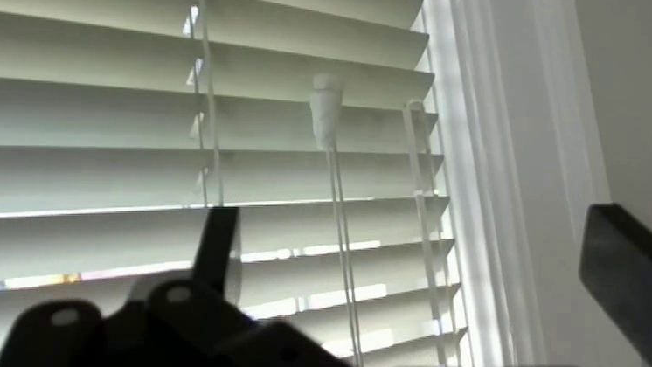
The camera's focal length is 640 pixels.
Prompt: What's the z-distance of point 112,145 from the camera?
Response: Close to 20.9 cm.

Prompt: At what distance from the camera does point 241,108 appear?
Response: I'd estimate 24.6 cm.

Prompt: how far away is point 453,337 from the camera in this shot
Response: About 30.1 cm from the camera.

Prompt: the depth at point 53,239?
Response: That's 19.4 cm.

